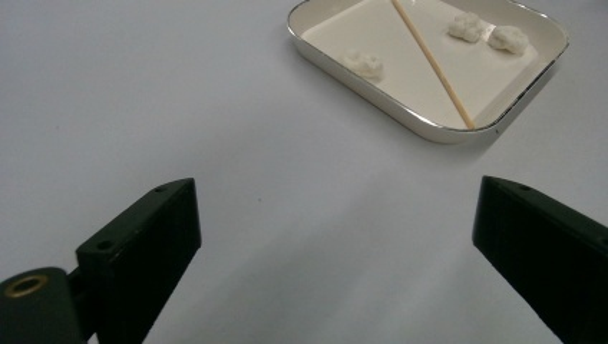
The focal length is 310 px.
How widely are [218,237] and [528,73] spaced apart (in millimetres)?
221

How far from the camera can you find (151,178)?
15.4cm

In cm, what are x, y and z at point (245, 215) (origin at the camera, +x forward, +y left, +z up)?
(14.5, 2.6, -2.1)

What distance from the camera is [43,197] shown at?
0.481ft

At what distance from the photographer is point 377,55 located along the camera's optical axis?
0.21 metres

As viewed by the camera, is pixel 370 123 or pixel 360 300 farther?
pixel 370 123

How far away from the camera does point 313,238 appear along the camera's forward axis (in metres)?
0.14

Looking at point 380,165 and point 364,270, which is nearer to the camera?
point 364,270

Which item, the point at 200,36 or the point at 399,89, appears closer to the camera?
the point at 399,89

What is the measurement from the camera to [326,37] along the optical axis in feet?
0.73

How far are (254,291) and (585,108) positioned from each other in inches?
8.84

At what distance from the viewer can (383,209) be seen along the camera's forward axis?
0.15 meters

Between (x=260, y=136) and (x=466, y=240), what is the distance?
0.11 meters

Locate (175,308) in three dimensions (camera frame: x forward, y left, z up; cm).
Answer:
(12.1, 5.0, -5.4)

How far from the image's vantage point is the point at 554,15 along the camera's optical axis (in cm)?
25.2

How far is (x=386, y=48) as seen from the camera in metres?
0.22

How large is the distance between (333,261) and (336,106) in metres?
0.09
